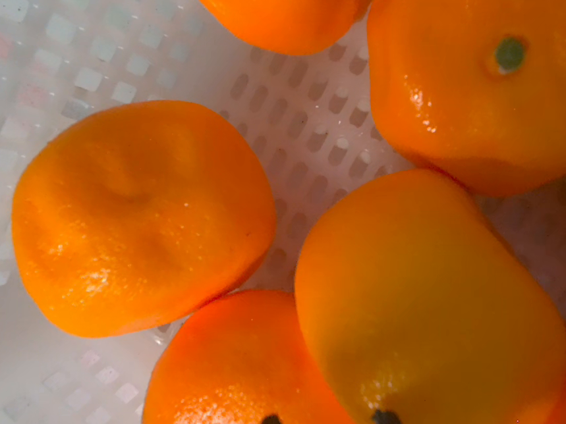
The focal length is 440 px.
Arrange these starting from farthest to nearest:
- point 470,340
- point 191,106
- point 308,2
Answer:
point 191,106 → point 308,2 → point 470,340

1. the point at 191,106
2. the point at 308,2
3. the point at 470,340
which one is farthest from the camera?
the point at 191,106

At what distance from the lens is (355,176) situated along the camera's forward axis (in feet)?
0.562

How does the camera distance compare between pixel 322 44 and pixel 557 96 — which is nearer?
pixel 557 96

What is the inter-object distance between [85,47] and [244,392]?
4.25 inches

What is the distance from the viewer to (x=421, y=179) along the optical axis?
0.370ft

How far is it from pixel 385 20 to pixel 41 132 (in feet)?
0.365

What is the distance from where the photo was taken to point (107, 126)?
12.5 centimetres

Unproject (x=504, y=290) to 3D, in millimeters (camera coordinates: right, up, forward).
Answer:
(50, -16, 98)

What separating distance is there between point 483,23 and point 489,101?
0.69 inches

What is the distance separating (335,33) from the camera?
136mm

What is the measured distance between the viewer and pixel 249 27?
0.126 meters

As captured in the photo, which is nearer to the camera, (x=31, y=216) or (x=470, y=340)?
(x=470, y=340)

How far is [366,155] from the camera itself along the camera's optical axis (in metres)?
0.170

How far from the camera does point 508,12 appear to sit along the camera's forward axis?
0.099 m

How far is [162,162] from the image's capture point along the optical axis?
0.405 ft

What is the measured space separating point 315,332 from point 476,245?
4.4cm

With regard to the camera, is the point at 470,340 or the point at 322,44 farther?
the point at 322,44

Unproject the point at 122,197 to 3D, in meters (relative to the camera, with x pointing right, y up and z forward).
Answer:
(-0.041, 0.004, 0.120)

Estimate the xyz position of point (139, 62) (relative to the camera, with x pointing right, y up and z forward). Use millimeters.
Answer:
(-50, 50, 159)

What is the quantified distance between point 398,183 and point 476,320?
0.036m

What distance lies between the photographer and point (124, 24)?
0.480 feet

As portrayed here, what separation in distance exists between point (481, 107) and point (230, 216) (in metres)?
0.072
